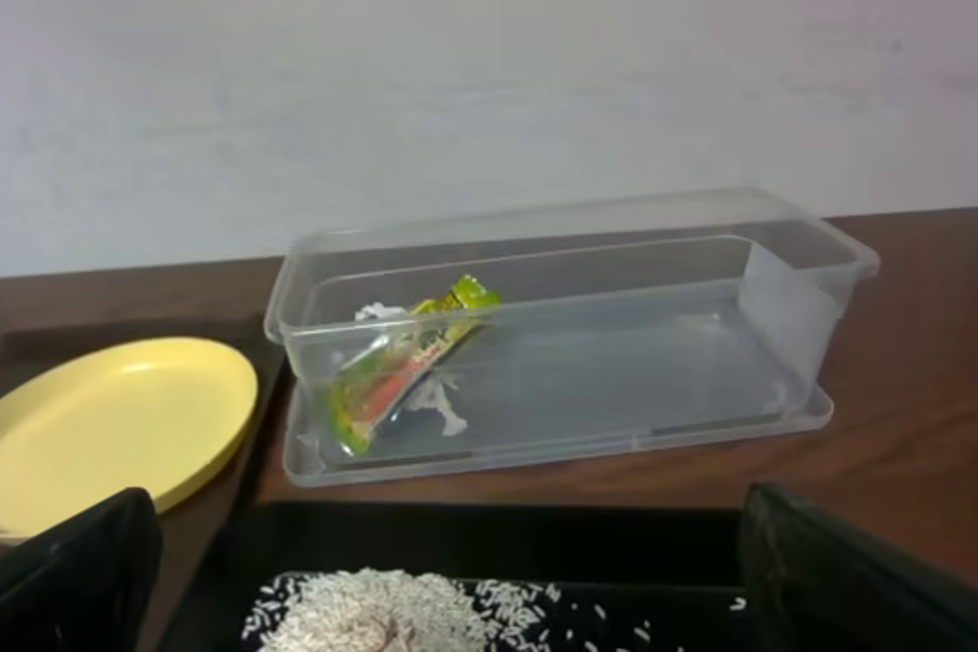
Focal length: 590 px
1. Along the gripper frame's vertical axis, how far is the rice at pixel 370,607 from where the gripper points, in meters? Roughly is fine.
Down by 0.15 m.
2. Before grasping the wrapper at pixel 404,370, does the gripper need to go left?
Yes.
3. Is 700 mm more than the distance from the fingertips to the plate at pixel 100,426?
Yes.
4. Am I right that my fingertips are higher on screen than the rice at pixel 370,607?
Yes.
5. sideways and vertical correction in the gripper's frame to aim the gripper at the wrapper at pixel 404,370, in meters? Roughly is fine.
Left by 0.02 m, down by 0.09 m.
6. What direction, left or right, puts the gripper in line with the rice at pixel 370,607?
Left.
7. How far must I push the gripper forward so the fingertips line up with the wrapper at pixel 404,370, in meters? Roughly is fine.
~0.22 m.
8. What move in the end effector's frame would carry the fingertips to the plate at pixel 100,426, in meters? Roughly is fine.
Left by 0.23 m, down by 0.15 m, forward by 0.25 m.
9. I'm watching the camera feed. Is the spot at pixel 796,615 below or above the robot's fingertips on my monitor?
Below.
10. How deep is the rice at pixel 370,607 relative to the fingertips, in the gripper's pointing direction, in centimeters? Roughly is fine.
~11 cm.
